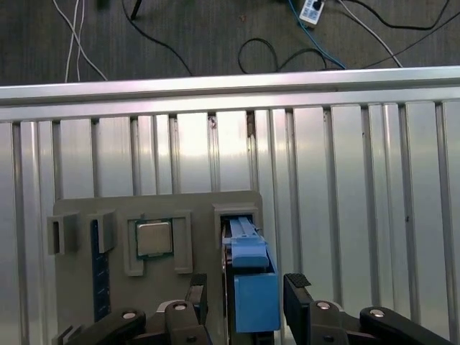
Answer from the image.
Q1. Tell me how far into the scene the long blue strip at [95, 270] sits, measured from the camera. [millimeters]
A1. 257 millimeters

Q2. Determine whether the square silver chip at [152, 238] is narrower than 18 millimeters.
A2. no

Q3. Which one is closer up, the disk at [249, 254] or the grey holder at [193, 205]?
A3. the disk

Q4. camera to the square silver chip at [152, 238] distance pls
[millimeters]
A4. 272 millimeters

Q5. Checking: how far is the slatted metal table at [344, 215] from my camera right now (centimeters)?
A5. 29.6 centimeters

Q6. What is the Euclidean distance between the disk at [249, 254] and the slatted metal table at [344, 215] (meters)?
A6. 0.198 meters

